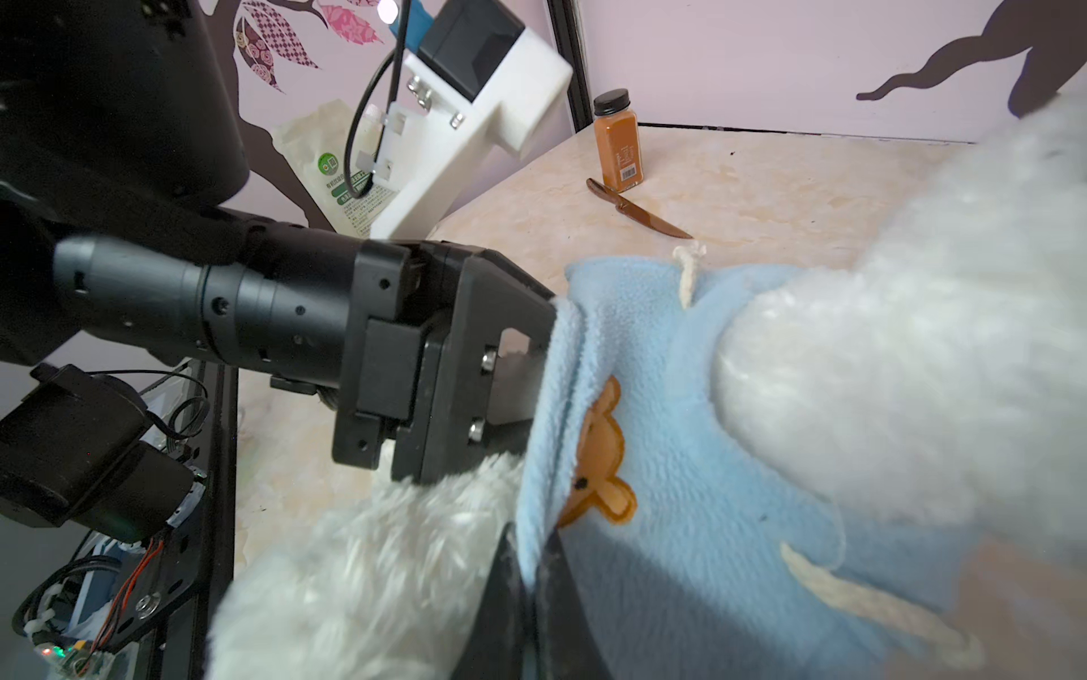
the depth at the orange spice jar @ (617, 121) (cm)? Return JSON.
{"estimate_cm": 45.5}
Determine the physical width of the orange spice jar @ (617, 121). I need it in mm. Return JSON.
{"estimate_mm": 50}
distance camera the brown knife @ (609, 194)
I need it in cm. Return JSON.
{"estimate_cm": 50.0}
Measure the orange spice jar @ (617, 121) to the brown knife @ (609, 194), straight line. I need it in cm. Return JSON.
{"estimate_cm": 8.1}
